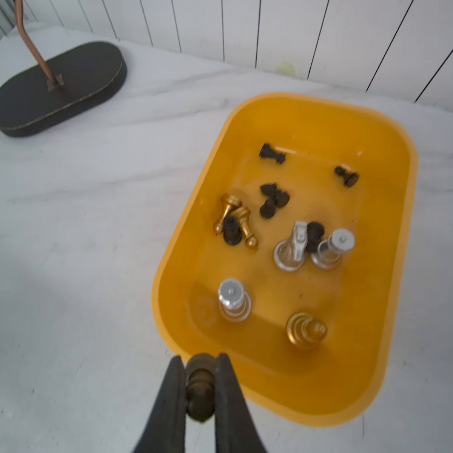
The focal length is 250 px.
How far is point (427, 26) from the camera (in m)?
0.258
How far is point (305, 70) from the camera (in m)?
0.347
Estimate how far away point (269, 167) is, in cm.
29.7
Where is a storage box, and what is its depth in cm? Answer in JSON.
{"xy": [313, 117], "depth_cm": 25.5}
